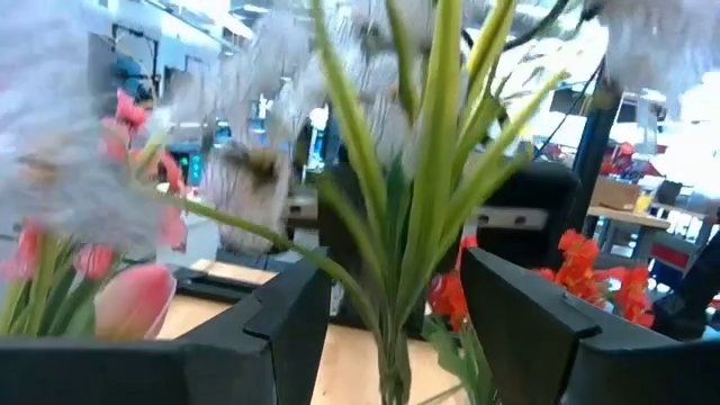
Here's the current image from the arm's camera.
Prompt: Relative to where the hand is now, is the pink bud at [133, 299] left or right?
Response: Left

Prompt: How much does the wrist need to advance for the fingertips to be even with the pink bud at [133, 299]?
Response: 4 centimetres

